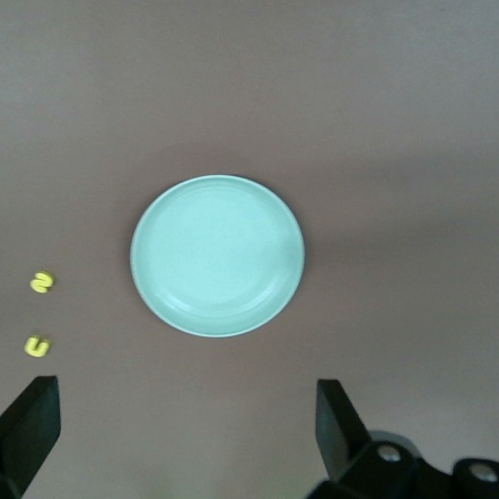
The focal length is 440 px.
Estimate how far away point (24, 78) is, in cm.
46.5
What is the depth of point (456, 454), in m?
0.624
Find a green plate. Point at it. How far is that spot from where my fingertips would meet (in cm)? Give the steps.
Where the fingertips would meet: pixel (191, 388), depth ≈ 16.4 cm
Green plate: pixel (216, 251), depth ≈ 52.5 cm
Ahead = object depth - fingertip depth = 52.5 - 16.4 = 36.1 cm
Right of the fingertips ≈ 0.5 cm
Down from the fingertips ≈ -3.4 cm
Straight-line distance = √(ahead² + right² + down²) = √(36.1² + 0.5² + (-3.4)²) = 36.3 cm
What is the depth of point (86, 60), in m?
0.463
